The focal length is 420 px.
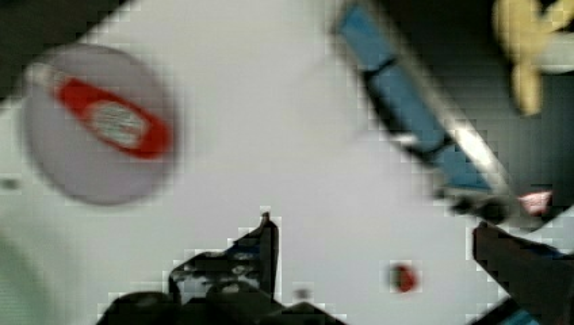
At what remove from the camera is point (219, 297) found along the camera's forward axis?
0.328 feet

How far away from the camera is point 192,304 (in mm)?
104

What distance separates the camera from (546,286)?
123mm

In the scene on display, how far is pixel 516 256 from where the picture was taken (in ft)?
0.460

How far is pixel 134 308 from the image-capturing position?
9.4cm
